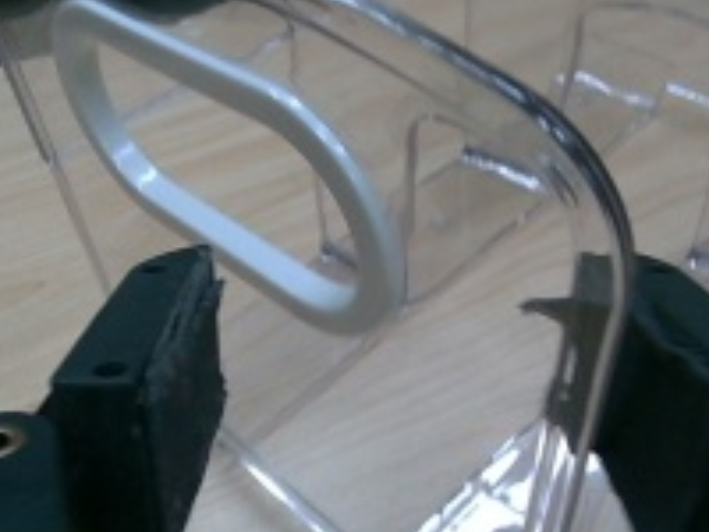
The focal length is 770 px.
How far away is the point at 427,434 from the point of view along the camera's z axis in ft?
0.712

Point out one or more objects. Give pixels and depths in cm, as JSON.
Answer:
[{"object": "white oval handle", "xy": [218, 150], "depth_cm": 33.4}]

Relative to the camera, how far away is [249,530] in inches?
7.80

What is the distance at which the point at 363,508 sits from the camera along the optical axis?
0.200m

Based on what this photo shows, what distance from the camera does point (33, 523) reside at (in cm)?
6.2

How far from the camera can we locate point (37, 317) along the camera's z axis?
265mm

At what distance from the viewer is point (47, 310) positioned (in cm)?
26.7

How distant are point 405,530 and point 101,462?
13.3 cm

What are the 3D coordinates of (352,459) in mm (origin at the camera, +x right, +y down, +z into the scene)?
(-1, 54, 213)

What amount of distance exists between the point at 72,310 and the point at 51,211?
0.063 meters

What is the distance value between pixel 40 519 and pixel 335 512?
0.147 m

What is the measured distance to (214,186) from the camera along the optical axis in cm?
31.3

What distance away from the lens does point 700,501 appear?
0.077 metres

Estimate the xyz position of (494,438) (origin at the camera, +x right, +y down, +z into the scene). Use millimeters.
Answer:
(39, 49, 214)
